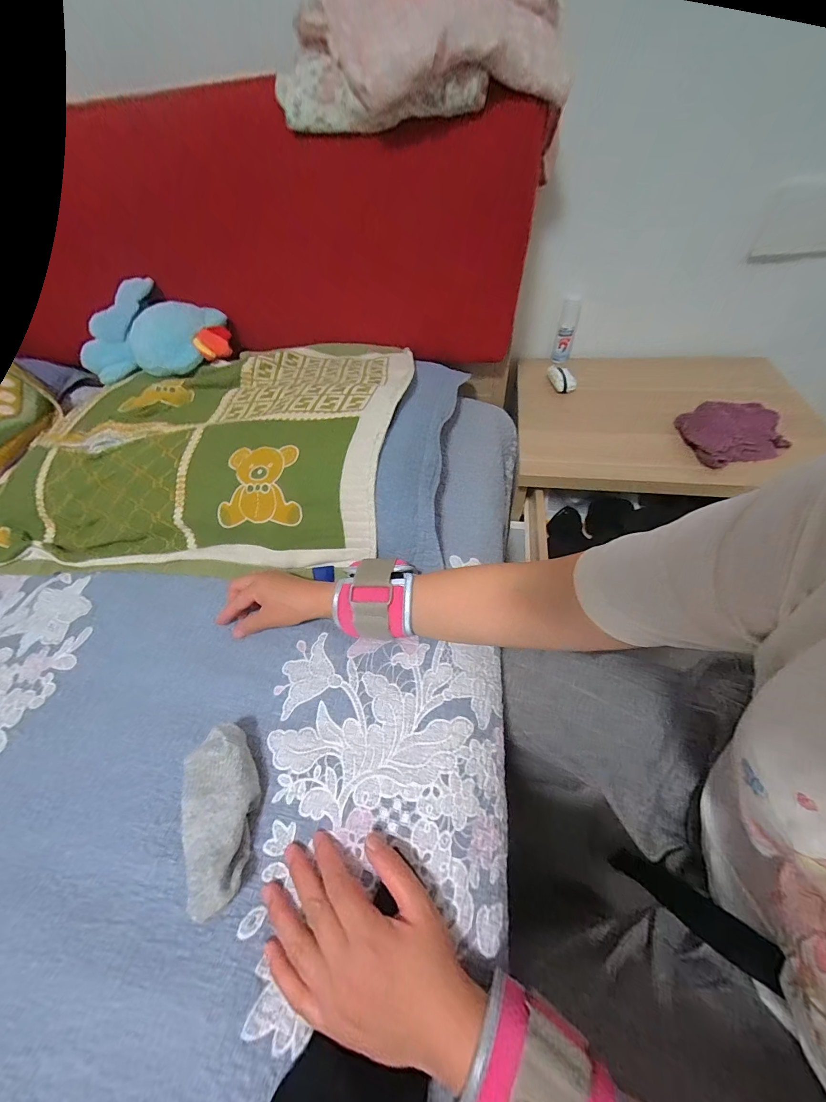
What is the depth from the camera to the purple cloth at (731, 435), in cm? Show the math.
Edges: (678, 434), (779, 416)
Actual span across the line of sight: about 17.4 cm
Apparent span = sqrt((779 - 678)^2 + (434 - 416)^2) = 103 px
Focal length: about 360 px
Depth = focal length * actual span / apparent span = 360 * 17.4 / 103 = 60.8 cm
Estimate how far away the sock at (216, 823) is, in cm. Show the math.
Edges: (225, 723), (215, 916)
Actual span across the line of sight: about 16.6 cm
Apparent span = sqrt((225 - 215)^2 + (916 - 723)^2) = 193 px
Depth = focal length * actual span / apparent span = 360 * 16.6 / 193 = 31.0 cm
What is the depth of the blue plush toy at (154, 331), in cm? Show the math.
Edges: (87, 325), (227, 325)
Actual span across the line of sight: about 23.6 cm
Apparent span = 227 - 87 = 140 px
Depth = focal length * actual span / apparent span = 360 * 23.6 / 140 = 60.7 cm
